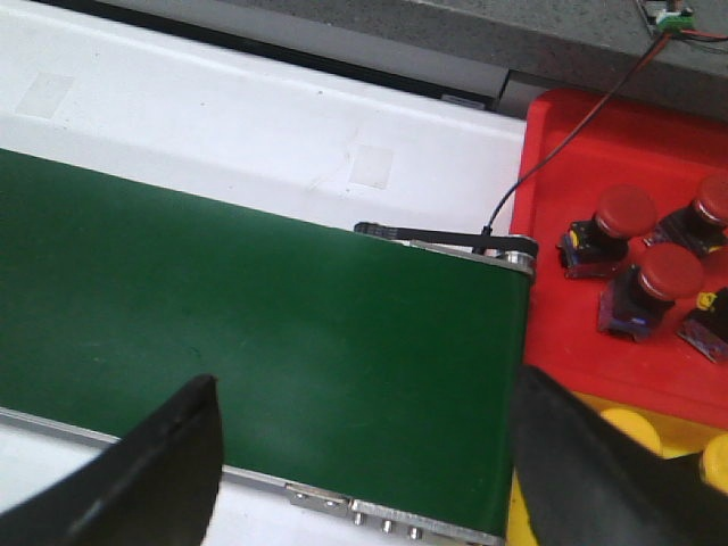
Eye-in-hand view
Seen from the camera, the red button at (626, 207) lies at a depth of 14 inches.
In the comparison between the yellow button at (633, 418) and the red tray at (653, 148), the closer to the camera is the yellow button.
